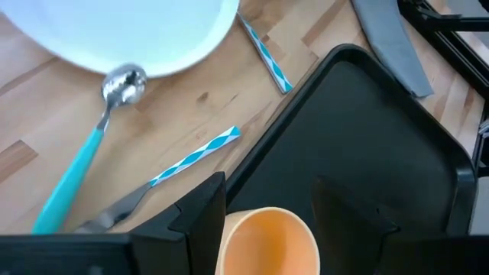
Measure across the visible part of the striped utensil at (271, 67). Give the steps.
True size ≈ 12.9 cm
Edges: (240, 21), (289, 92)
Size in the image = √((289 − 240)² + (92 − 21)²) = 86 px
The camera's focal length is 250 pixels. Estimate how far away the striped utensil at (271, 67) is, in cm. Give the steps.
Distance = focal length × true size / size in the image = 250 × 12.9 / 86 = 37.5 cm
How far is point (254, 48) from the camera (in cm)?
36.7
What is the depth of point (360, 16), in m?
0.481
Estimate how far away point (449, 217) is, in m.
0.414
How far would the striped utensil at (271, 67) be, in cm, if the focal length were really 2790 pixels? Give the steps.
Distance = focal length × true size / size in the image = 2790 × 12.9 / 86 = 418.5 cm
